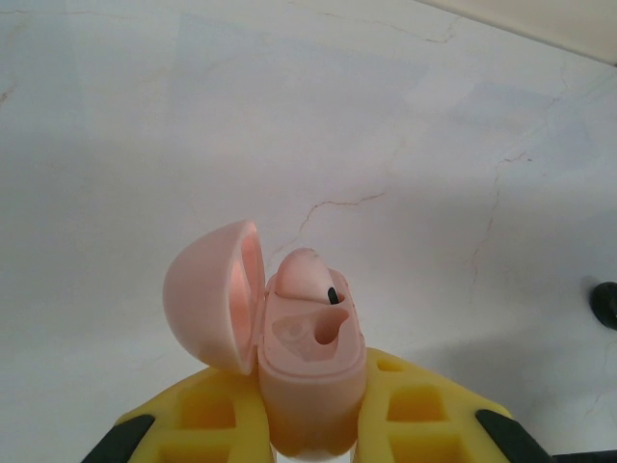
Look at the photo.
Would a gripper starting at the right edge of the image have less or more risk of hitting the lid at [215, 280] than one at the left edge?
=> less
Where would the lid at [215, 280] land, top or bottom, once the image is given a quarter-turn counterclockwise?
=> bottom
